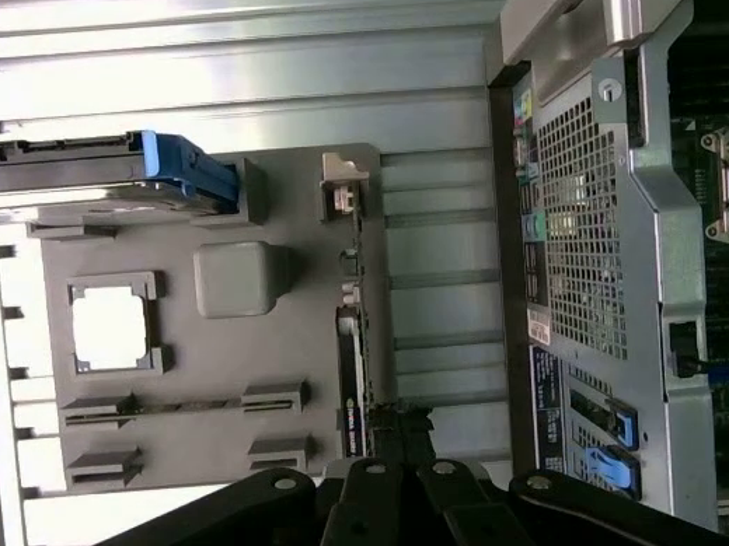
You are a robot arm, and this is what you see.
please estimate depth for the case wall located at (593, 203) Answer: approximately 9.4 in
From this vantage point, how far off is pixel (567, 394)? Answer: approximately 13.4 in
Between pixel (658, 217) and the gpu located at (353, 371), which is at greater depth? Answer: the gpu located at (353, 371)
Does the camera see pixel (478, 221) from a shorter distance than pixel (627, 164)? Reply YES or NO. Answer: NO
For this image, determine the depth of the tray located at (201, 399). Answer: approximately 14.0 in
